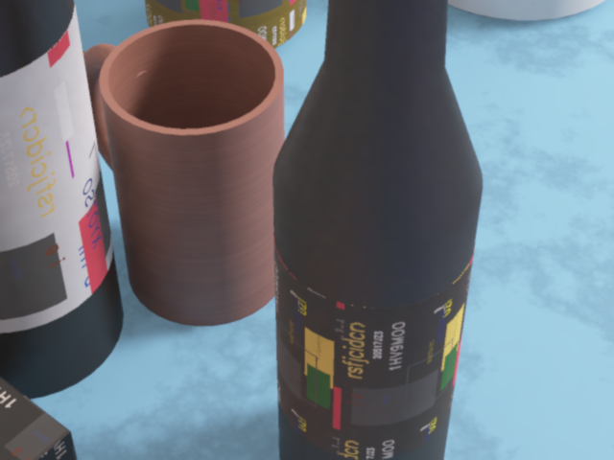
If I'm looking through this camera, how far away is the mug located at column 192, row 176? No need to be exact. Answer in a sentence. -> The distance between the camera and the mug located at column 192, row 176 comes out to 43 centimetres.
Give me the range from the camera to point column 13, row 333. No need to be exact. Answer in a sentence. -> From the viewpoint of this photo, point column 13, row 333 is 44 centimetres away.
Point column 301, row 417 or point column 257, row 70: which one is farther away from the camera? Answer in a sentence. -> Of the two, point column 301, row 417 and point column 257, row 70, the farther is point column 257, row 70.
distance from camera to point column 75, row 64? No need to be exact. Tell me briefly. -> Point column 75, row 64 is at a depth of 39 centimetres.
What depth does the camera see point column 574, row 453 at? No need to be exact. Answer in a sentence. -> Seen from the camera, point column 574, row 453 lies at a depth of 45 centimetres.
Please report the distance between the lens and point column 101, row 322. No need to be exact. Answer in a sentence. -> In camera coordinates, point column 101, row 322 has a depth of 47 centimetres.
